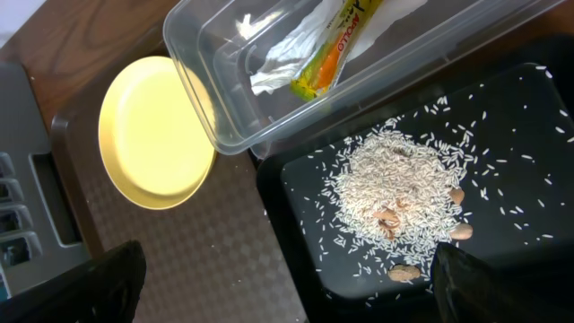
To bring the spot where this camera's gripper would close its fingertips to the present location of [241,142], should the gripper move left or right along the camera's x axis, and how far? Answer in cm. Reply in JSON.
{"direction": "left", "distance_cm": 3.2}

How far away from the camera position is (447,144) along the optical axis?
0.255 m

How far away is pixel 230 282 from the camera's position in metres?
0.345

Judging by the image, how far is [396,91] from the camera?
10.37 inches

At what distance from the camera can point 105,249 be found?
1.375 ft

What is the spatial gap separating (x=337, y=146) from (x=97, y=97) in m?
0.344

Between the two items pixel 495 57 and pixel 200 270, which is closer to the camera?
pixel 495 57

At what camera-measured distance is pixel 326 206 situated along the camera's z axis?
0.299 meters

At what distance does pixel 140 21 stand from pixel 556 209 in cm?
48.4

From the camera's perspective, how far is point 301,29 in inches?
11.12

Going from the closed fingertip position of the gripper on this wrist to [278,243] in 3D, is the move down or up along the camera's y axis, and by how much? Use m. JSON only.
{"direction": "down", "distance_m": 0.053}

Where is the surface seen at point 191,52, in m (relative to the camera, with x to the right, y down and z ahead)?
(-0.081, -0.094, 0.252)

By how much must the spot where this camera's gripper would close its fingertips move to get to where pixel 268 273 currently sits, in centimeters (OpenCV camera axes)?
(-1.8, 9.2, 23.1)

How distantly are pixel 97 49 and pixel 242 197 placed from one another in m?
0.305

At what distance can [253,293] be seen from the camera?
1.097 ft

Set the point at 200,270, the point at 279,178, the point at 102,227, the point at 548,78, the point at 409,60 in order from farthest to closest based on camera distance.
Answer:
the point at 102,227, the point at 200,270, the point at 279,178, the point at 548,78, the point at 409,60

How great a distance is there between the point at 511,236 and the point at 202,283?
32.9 cm

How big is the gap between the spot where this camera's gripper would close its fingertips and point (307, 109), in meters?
0.125

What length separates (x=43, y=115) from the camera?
46.2 centimetres

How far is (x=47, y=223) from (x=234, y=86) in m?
0.337

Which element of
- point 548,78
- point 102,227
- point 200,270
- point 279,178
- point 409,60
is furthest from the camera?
point 102,227

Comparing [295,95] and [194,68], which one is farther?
[295,95]

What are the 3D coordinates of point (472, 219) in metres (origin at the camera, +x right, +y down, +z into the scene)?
(0.164, 0.052, 0.252)

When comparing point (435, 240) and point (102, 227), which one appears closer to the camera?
point (435, 240)

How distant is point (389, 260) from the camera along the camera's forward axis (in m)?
0.279

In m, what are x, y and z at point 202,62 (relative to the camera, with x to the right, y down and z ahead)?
(-0.074, -0.088, 0.261)

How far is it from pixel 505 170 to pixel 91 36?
0.523 meters
